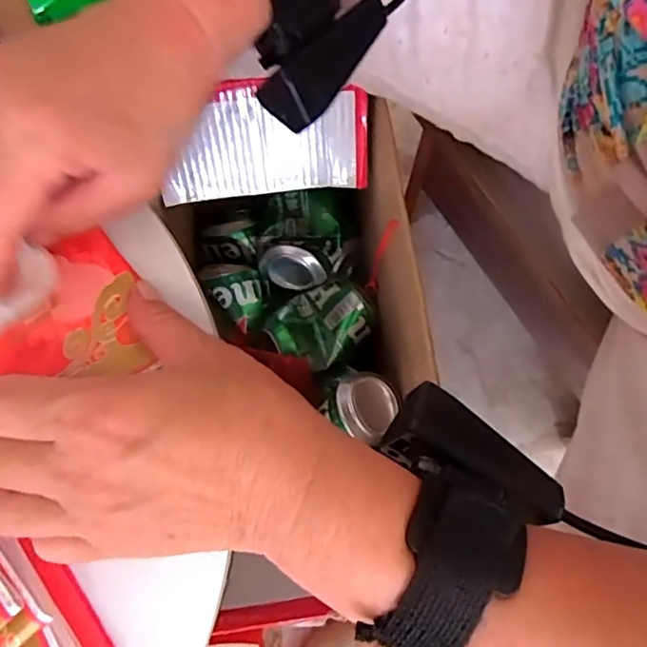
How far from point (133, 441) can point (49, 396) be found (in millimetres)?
32

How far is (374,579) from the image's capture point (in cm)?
17.0

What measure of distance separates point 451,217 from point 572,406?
26.5 centimetres

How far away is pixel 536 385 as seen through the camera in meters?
0.642

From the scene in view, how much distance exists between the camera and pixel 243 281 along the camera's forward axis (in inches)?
20.78

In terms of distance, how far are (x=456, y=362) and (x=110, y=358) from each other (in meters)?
0.488

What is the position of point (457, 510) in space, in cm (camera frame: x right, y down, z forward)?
(4.0, 5.6, 16.6)

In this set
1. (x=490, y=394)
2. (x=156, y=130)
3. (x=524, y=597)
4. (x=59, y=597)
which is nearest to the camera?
(x=524, y=597)

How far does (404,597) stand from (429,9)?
299 mm

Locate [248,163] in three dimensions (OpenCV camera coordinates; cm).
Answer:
(-6.1, -13.2, 45.7)

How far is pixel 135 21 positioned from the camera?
0.203m

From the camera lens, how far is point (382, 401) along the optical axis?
45.2cm

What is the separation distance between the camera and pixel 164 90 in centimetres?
20.6

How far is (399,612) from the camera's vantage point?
0.168 m

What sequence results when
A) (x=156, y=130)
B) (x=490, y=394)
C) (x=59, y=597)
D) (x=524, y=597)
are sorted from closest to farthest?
(x=524, y=597) < (x=156, y=130) < (x=59, y=597) < (x=490, y=394)

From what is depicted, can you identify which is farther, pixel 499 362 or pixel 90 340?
pixel 499 362

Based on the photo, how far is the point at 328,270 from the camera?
54.4 centimetres

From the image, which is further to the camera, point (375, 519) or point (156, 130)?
point (156, 130)

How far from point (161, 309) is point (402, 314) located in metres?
0.241

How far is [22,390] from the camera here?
0.183 meters

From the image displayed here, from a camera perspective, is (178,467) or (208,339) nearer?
(178,467)

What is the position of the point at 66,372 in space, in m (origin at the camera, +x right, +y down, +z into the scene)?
(-0.109, 0.021, 0.234)
